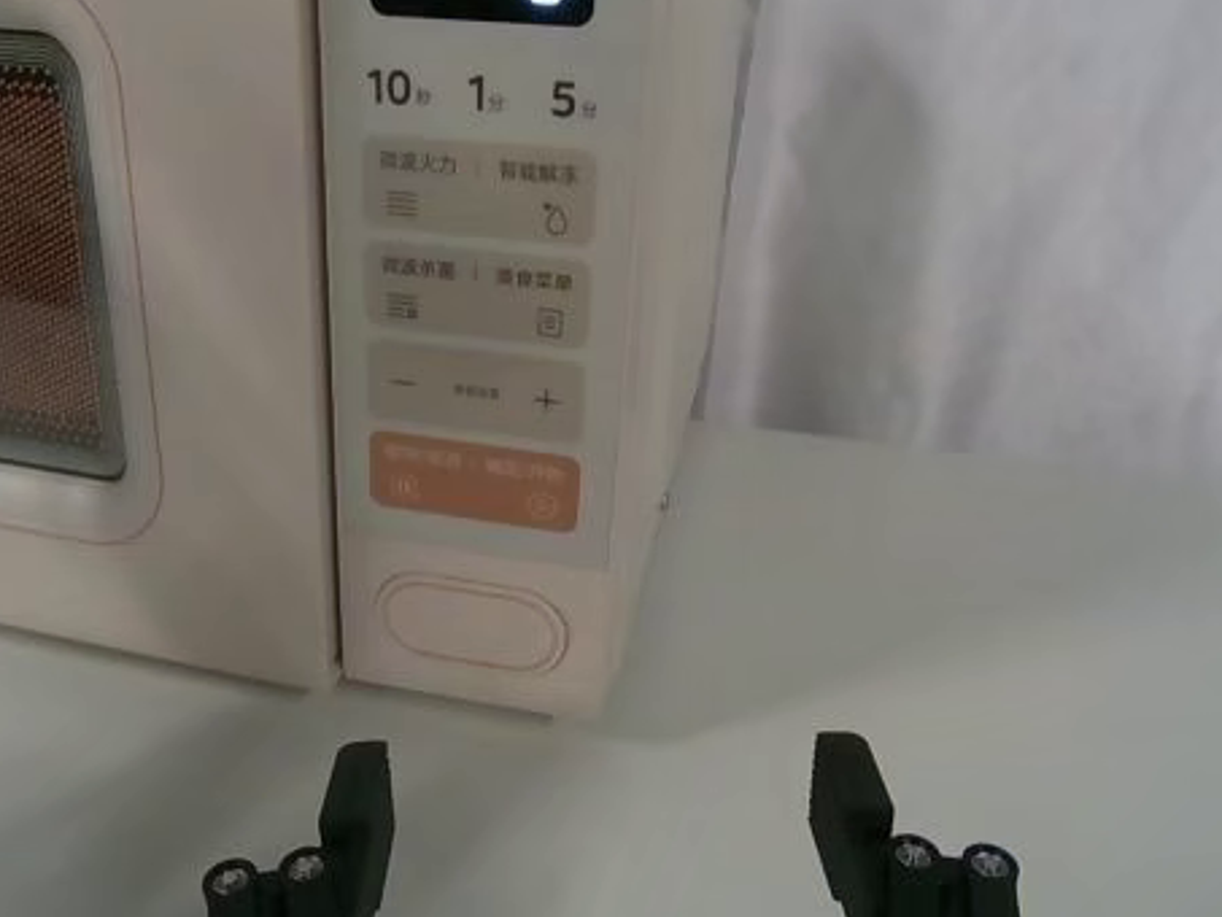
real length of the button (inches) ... 2.2
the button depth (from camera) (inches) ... 12.2
